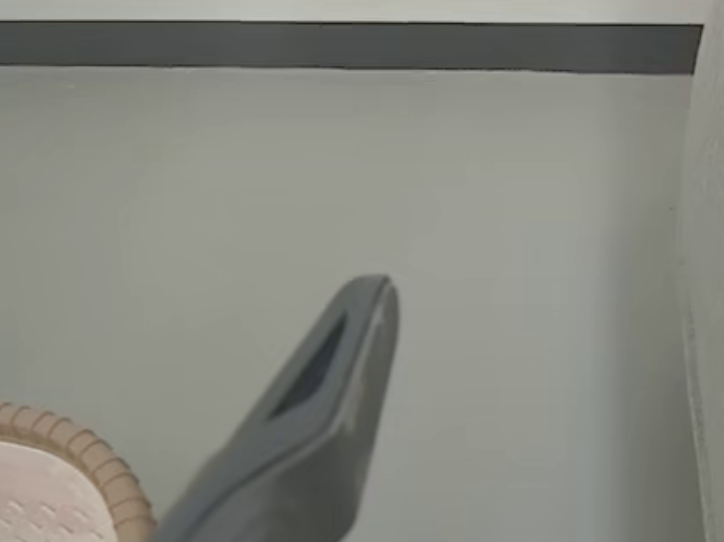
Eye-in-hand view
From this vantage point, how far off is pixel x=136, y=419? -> about 0.480m
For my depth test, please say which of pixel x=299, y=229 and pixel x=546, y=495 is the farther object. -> pixel x=299, y=229
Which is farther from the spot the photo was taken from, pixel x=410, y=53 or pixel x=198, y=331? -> pixel x=410, y=53
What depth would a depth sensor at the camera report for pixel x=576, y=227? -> about 0.510m
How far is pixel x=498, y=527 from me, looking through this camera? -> about 0.404m
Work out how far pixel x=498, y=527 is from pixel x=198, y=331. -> about 0.205m
